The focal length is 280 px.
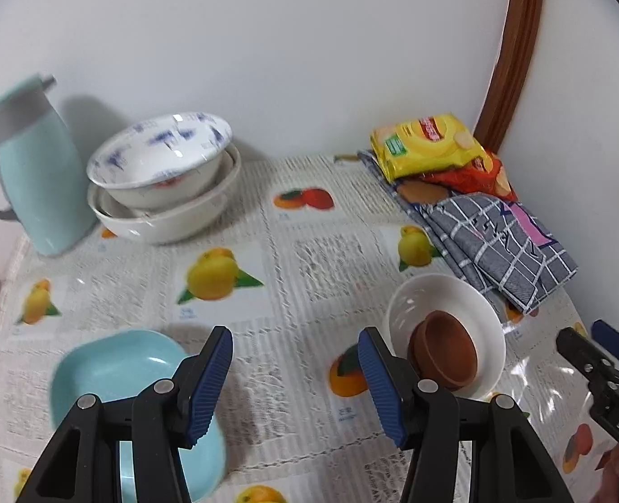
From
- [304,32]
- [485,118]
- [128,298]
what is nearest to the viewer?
[128,298]

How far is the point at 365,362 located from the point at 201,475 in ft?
0.529

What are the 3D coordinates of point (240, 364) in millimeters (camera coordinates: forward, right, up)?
(220, -59, -97)

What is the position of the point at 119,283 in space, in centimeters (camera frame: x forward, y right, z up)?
(25.2, -20.9, -3.3)

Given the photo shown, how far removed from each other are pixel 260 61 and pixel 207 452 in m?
0.463

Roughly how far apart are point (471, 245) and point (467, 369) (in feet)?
0.514

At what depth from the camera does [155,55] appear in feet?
0.871

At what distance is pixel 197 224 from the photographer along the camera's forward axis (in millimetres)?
276

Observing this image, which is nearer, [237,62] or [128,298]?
[128,298]

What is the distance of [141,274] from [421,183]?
17.08 inches

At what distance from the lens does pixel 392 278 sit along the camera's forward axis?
0.996 feet

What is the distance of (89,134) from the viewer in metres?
0.295

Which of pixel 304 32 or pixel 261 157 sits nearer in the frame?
pixel 304 32

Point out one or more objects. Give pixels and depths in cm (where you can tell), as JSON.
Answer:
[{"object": "light blue dish", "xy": [120, 368], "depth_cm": 17.7}, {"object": "brown bowl", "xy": [449, 346], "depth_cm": 20.6}, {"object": "blue-patterned bowl", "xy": [160, 152], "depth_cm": 33.7}, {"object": "white bowl", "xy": [431, 296], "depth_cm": 24.1}, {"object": "light blue thermos jug", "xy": [34, 174]}]

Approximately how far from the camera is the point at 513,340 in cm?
26.1

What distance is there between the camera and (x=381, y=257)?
321mm

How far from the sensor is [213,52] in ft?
0.977

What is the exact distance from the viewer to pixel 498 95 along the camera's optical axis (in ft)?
1.482
